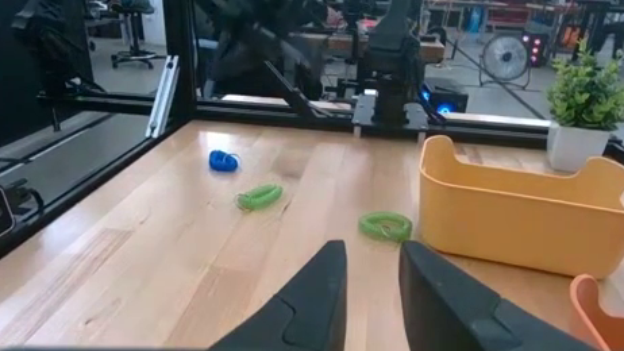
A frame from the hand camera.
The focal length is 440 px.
The spot at <538, 23> is how far from the camera?
A) 3649 mm
B) 6327 mm
A
What's the distance from my viewpoint to the spot at <495, 73>?
A) 8137 mm
B) 12528 mm
C) 3432 mm
D) 5285 mm
C
At what distance from the camera does the spot at <586, 14> appear?
A) 3615 mm
B) 1762 mm
A
From this vantage point, how far off is the spot at <234, 280>?
A) 381 mm
B) 807 mm
A
If I'm looking through this camera, how far away is the spot at <601, 300>?
A) 649 mm
B) 381 mm
B
